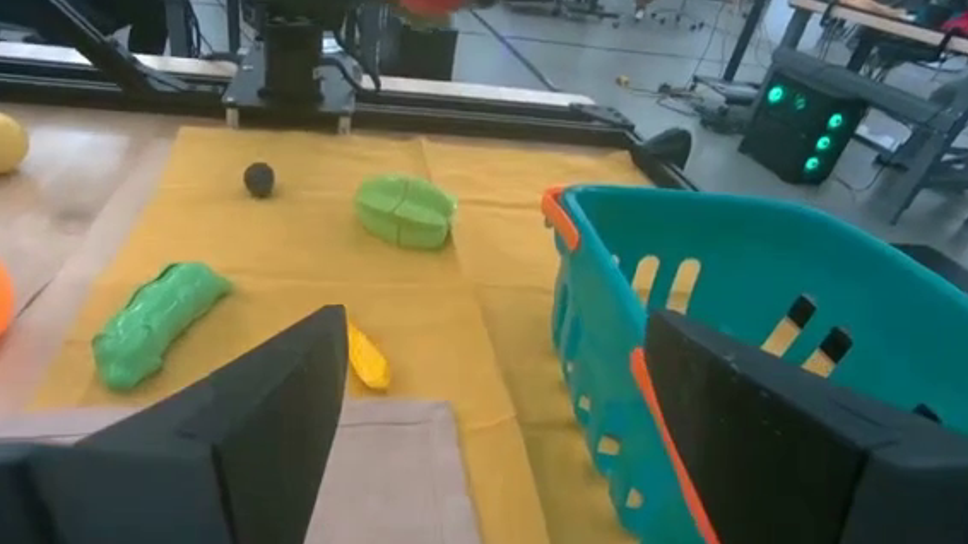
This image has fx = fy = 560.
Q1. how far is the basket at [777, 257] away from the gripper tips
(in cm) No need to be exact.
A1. about 27 cm

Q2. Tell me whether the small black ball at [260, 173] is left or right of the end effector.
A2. left

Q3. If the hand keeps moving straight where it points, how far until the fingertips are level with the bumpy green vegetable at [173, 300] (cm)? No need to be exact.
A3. about 16 cm

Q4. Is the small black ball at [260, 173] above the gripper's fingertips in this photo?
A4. yes

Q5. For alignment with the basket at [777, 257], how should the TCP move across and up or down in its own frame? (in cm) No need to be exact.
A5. right by 18 cm, then down by 6 cm

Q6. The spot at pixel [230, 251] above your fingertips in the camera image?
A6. yes

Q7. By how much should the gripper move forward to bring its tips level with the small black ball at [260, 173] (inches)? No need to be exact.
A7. about 12 in

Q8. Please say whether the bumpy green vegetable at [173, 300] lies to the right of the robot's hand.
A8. no

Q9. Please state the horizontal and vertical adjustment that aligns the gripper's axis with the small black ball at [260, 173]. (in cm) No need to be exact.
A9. left by 15 cm, then down by 4 cm

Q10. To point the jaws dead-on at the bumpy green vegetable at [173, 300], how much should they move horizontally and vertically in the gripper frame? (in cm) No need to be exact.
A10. left by 15 cm, then down by 7 cm

